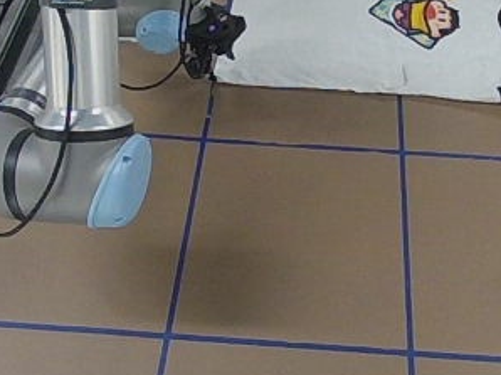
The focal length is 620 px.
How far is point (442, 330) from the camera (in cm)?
103.0
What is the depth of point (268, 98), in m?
1.316
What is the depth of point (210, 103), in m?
1.309
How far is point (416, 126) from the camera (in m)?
1.272
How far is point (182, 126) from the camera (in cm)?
127.2
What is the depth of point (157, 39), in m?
1.027
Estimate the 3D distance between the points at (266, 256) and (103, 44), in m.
0.528
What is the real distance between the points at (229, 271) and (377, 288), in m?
0.259
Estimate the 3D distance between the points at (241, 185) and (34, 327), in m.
0.433
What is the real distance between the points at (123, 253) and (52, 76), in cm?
47.6
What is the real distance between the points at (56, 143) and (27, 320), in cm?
46.3
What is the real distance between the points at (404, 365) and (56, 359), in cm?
56.0
